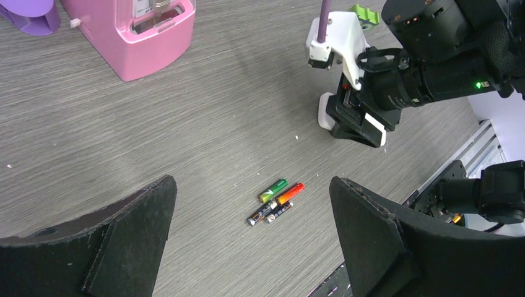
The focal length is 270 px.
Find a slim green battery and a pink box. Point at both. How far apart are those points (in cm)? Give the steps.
Slim green battery: at (276, 188), depth: about 33.8 cm
Pink box: at (137, 54), depth: about 24.8 cm
Gap in the image plane: about 19.2 cm
Depth gap = 33.8 - 24.8 = 9.0 cm
Total distance = sqrt(gap in the image plane^2 + depth gap^2) = sqrt(19.2^2 + 9.0^2) = 21.2 cm
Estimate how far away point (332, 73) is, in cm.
43.0
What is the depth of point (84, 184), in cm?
25.0
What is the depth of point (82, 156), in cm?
25.3
